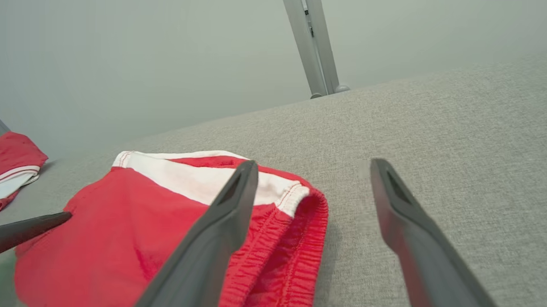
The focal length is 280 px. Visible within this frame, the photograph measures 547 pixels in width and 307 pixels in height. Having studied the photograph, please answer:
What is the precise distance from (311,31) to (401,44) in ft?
0.66

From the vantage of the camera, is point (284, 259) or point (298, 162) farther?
point (298, 162)

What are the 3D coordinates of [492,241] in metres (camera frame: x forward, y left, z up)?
(0.155, -0.131, -0.053)

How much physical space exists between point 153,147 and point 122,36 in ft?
1.34

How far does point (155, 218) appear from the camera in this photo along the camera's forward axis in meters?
0.23

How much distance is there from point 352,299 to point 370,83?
23.02 inches

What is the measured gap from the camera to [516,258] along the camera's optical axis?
14.4cm

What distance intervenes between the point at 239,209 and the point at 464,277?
0.200 feet

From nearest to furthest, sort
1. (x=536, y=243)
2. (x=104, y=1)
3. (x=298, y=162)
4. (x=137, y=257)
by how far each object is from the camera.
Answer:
(x=536, y=243) < (x=137, y=257) < (x=298, y=162) < (x=104, y=1)

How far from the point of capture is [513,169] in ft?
0.60

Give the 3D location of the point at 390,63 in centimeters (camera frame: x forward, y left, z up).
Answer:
(61.5, -27.0, 20.7)

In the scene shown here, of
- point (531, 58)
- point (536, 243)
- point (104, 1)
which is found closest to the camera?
point (536, 243)

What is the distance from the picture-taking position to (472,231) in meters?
0.16

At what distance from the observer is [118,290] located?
193 millimetres

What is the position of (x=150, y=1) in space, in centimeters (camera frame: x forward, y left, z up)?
(62.2, 26.5, 33.0)

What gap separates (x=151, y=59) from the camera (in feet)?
2.33

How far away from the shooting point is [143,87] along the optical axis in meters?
0.76

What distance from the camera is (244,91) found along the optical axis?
0.72m

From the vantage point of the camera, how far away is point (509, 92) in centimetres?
25.4

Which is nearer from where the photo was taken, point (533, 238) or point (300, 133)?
point (533, 238)

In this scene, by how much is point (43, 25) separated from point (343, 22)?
0.72m

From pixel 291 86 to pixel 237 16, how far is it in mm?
197
